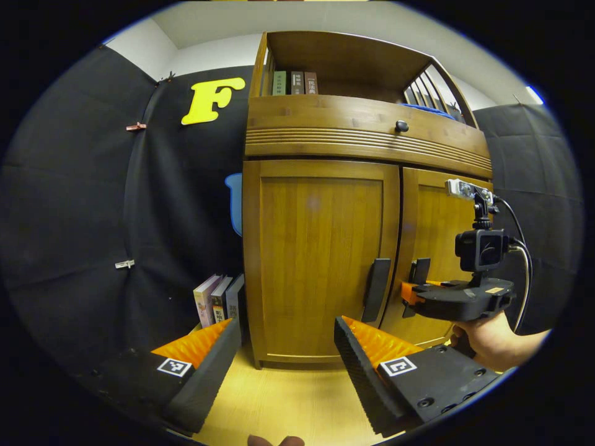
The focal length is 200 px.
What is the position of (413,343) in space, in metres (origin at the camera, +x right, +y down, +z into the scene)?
(0.316, 0.360, 0.367)

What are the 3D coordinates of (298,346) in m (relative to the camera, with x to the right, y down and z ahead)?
(0.007, 0.330, 0.383)

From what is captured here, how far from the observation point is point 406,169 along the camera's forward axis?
31.6 cm

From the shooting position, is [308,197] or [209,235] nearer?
[308,197]

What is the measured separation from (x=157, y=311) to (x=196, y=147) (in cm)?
96.2

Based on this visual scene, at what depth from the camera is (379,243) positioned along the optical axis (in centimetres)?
34.4

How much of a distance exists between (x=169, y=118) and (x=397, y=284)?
3.705 ft

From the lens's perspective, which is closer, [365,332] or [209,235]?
[365,332]

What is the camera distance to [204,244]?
0.785 m

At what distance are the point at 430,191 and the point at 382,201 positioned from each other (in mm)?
111

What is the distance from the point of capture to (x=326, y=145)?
31.8cm

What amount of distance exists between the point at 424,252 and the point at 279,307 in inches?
12.52

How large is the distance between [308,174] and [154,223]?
2.588 feet

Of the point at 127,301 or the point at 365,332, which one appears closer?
the point at 365,332

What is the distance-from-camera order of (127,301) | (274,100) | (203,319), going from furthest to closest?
1. (127,301)
2. (203,319)
3. (274,100)

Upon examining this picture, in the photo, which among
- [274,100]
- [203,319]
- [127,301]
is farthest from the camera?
[127,301]

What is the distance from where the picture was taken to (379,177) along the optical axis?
0.326 m

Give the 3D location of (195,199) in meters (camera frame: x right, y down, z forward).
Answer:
(-0.430, -0.114, 0.755)

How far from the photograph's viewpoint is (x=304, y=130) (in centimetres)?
31.8

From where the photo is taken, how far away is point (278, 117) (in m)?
0.316

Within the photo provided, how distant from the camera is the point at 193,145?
722mm

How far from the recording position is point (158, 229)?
744 mm

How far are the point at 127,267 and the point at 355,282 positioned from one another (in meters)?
0.945
